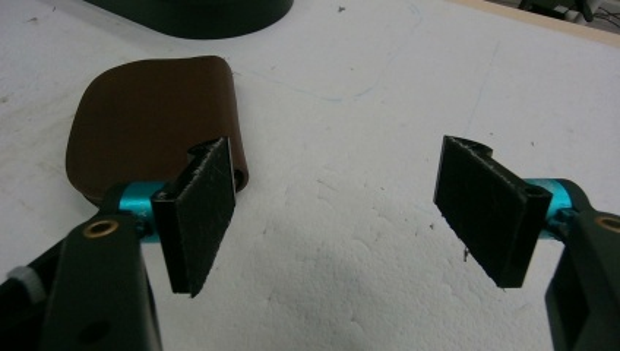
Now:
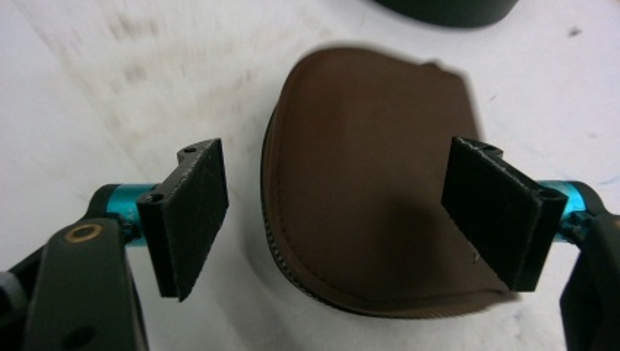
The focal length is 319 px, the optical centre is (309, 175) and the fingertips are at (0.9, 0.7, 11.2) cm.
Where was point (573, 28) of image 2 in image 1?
[339, 7]
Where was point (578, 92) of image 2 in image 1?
[342, 45]
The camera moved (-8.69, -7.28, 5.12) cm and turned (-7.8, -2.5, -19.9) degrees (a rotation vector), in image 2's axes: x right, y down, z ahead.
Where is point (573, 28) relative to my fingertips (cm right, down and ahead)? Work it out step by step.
Same point in image 1: (339, 7)
Lens distortion: small
Without the rotation = (339, 7) rotated by (7.8, 2.5, 19.9) degrees = (425, -29)
Parallax in x = 425 - 573 = -148 px
Pixels from centre = 425 - 309 = 116 px
Depth = (focal length × move right - pixels from centre × move ahead) / parallax = (319 × (-8.69) - 116 × 5.12) / (-148) = (-2772.11 - 593.92) / (-148) = -3366.03 / (-148) = 22.7 cm
Right of the camera ≈ 19.0 cm
Down from the camera ≈ -10.5 cm
Offset = (right, down, depth) - fingertips = (19.0, -10.5, 22.7) - (0.9, 0.7, 11.2) = (18.1, -11.2, 11.5) cm
Between the fingers? no
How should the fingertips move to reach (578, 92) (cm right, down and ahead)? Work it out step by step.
Same point in image 1: (342, 45)
Lens distortion: small
Without the rotation = (342, 45) rotated by (7.8, 2.5, 19.9) degrees = (412, 14)
Parallax in x = 412 - 578 = -166 px
Pixels from centre = 412 - 309 = 103 px
Depth = (focal length × move right - pixels from centre × move ahead) / parallax = (319 × (-8.69) - 103 × 5.12) / (-166) = (-2772.11 - 527.36) / (-166) = -3299.47 / (-166) = 19.9 cm
Right of the camera ≈ 17.0 cm
Down from the camera ≈ -5.2 cm
Offset = (right, down, depth) - fingertips = (17.0, -5.2, 19.9) - (0.9, 0.7, 11.2) = (16.1, -5.9, 8.7) cm
Between the fingers? no
